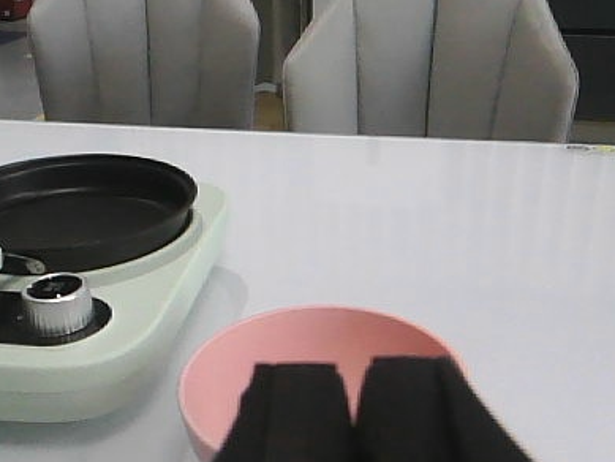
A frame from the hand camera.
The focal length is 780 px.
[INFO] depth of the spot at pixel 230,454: 9.0 centimetres
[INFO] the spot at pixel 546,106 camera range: 118.4 centimetres
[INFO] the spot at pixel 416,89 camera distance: 132.3 centimetres
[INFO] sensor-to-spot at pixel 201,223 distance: 51.4 centimetres
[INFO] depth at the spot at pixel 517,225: 66.9 centimetres
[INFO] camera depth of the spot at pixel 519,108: 122.6 centimetres
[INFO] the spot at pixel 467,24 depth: 127.8 centimetres
